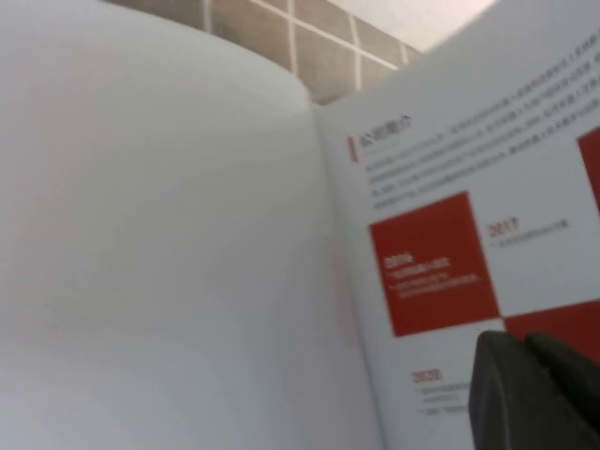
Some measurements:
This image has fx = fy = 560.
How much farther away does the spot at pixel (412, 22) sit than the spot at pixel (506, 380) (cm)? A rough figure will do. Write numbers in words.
twenty-seven centimetres
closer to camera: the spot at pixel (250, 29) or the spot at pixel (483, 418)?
the spot at pixel (483, 418)
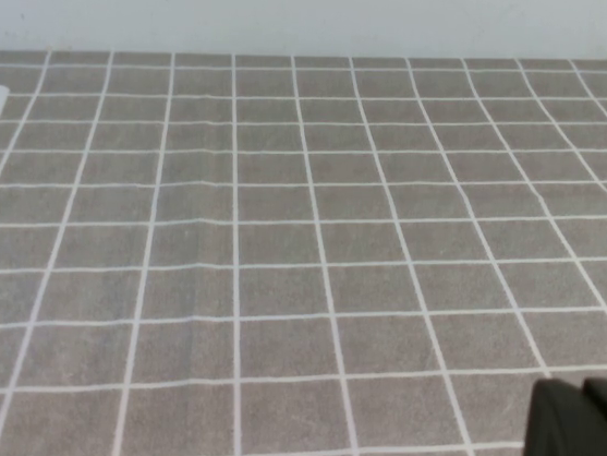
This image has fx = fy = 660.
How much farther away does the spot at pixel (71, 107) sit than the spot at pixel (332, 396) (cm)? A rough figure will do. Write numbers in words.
nineteen centimetres
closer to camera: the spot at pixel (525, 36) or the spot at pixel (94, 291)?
the spot at pixel (94, 291)
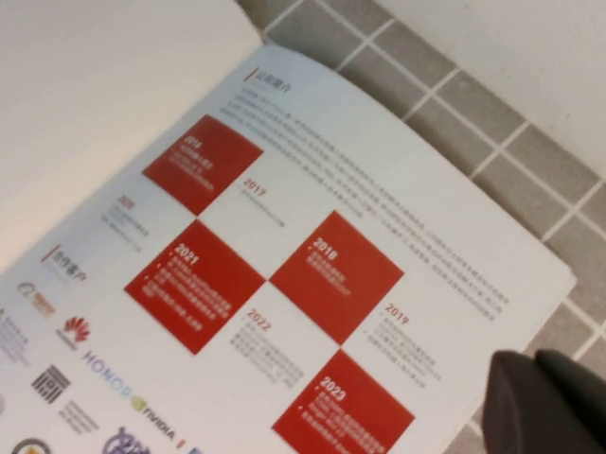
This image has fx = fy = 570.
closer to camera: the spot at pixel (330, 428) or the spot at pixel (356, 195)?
the spot at pixel (330, 428)
